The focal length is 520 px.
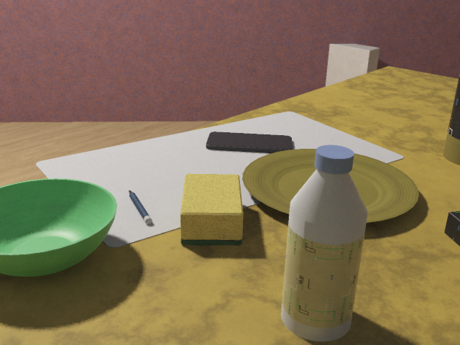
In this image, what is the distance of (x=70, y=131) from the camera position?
330.4 centimetres

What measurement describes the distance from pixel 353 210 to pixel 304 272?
67 mm

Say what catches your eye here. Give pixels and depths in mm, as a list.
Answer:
- phone (248,142): 866 mm
- bottle (323,249): 418 mm

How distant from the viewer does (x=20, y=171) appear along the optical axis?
2.730m

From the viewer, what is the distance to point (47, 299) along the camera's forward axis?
49.8 centimetres

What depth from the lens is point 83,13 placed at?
3.194 metres

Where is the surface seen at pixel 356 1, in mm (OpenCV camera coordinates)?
(799, -1081, 3321)

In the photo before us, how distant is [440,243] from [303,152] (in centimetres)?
27.2

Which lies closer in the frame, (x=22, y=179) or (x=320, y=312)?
(x=320, y=312)

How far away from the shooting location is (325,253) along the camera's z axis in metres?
0.419

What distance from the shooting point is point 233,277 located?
1.762 ft

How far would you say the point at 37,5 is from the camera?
3150 mm

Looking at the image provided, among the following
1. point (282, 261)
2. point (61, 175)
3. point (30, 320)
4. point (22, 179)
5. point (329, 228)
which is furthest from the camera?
point (22, 179)

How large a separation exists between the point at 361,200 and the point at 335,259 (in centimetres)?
5.3

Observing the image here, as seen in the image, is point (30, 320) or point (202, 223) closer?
point (30, 320)

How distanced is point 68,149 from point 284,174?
247.4 centimetres

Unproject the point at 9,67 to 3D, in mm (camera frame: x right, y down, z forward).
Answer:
(-1379, -659, 3283)

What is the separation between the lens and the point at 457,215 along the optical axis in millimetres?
612
